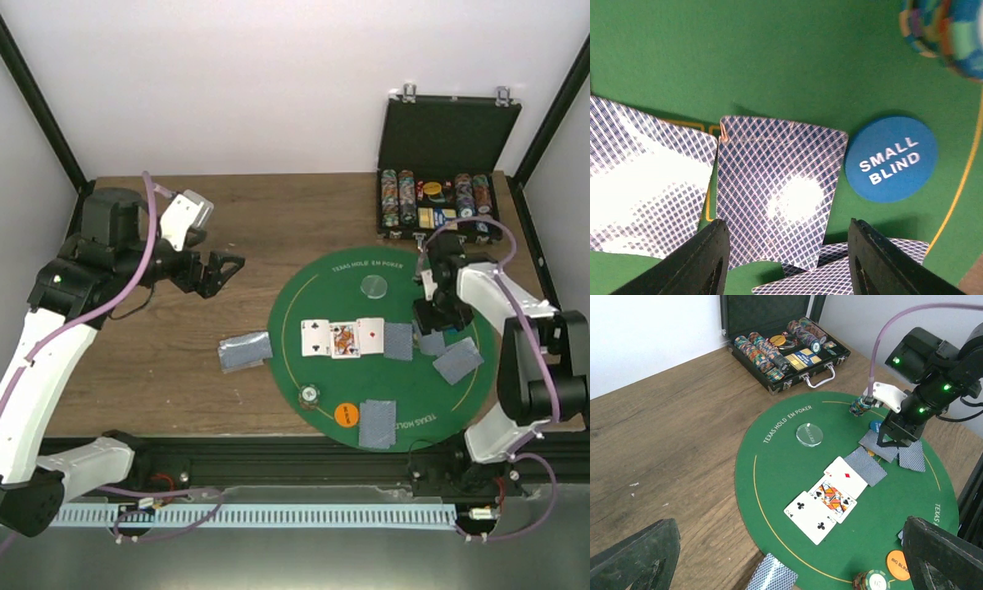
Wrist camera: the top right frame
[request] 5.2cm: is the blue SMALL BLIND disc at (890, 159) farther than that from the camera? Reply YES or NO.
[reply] YES
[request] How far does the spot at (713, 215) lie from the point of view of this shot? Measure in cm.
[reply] 13.4cm
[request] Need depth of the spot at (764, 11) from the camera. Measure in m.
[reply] 0.100m
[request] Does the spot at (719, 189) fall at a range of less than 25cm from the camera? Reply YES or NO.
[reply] YES
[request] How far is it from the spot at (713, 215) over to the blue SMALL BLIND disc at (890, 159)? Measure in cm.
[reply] 10.1cm
